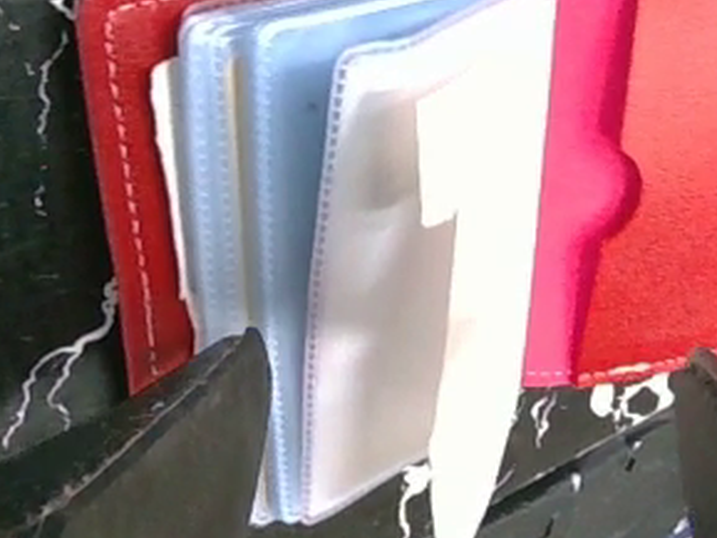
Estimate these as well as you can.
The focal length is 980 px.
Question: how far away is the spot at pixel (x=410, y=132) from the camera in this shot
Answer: The camera is 14.2 centimeters from the spot at pixel (x=410, y=132).

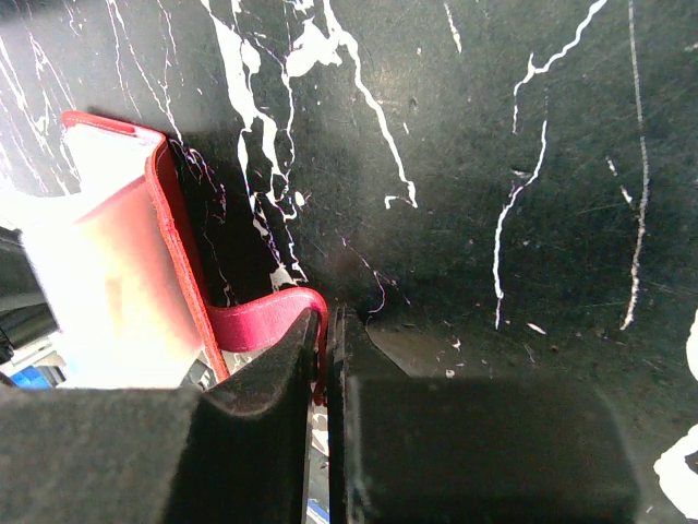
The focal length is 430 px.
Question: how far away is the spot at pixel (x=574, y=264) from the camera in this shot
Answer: The camera is 9.2 centimeters from the spot at pixel (x=574, y=264).

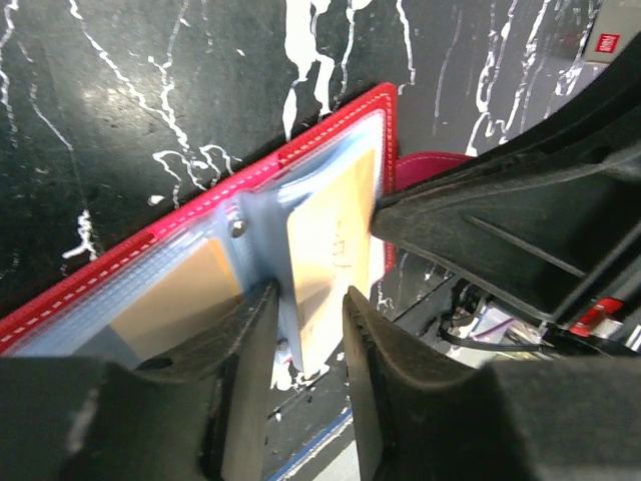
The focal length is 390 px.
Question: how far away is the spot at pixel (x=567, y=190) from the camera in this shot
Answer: The camera is 13.6 centimeters from the spot at pixel (x=567, y=190).

